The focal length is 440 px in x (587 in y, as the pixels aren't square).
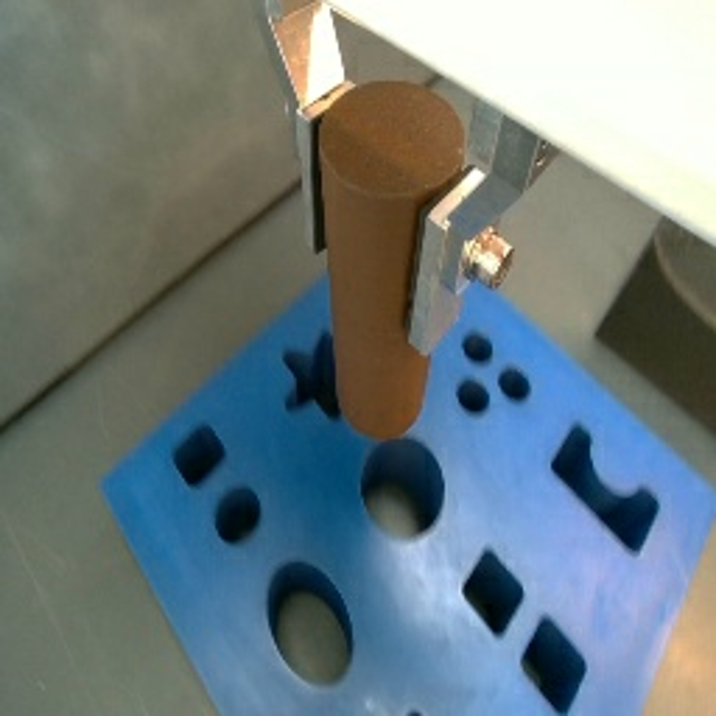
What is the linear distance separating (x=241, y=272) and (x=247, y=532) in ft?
0.529

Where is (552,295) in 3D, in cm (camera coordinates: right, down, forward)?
(16.2, -4.0, 34.8)

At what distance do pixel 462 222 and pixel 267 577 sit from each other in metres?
0.152

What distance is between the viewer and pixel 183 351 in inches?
12.23

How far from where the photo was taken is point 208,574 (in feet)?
0.657

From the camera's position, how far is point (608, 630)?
197 millimetres

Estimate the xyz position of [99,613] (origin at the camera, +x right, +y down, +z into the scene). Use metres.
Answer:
(-0.136, 0.103, 0.236)

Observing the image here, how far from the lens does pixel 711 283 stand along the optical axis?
0.340m

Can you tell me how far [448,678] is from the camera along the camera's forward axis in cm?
18.6

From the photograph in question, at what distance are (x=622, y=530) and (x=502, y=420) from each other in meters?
0.083

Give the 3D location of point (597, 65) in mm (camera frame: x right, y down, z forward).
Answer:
(37, -33, 65)

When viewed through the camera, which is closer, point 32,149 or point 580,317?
point 32,149

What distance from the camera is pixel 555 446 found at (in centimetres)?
23.6

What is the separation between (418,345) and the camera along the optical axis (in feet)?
0.458

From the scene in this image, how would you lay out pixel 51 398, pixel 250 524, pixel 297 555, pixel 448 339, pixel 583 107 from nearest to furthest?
pixel 583 107, pixel 297 555, pixel 250 524, pixel 448 339, pixel 51 398

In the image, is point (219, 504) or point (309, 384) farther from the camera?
point (309, 384)

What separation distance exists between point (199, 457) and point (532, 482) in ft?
0.588

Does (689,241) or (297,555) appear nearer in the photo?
(297,555)

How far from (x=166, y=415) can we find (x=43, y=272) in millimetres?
105

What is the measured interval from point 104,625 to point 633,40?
0.281 metres

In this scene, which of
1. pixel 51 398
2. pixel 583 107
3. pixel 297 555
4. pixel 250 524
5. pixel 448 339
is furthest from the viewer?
pixel 51 398

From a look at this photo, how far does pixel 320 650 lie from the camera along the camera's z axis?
0.763ft

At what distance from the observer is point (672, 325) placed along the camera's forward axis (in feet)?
0.942
